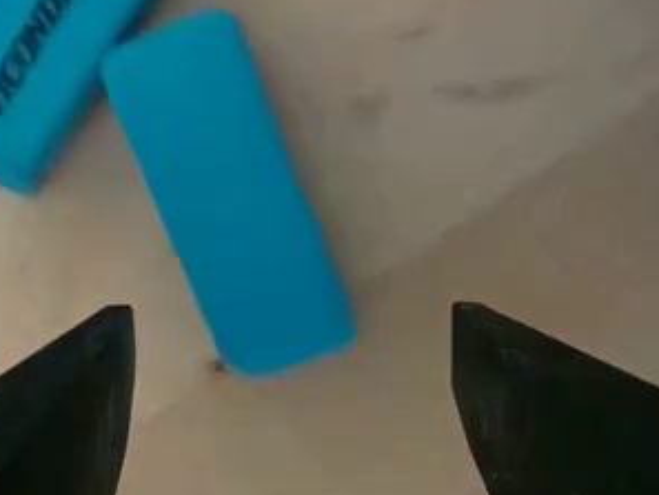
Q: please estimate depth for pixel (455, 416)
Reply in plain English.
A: Depth: 12.5 cm.
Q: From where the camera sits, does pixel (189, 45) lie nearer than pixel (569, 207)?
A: Yes
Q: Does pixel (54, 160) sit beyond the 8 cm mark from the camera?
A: Yes
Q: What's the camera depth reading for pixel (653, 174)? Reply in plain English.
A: Somewhere near 11.6 cm.
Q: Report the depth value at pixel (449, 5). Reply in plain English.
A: About 10.8 cm from the camera.
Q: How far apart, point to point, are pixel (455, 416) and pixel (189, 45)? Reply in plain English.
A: About 7.4 cm, straight-line.
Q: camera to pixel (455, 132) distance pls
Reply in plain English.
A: 11.3 cm, roughly.
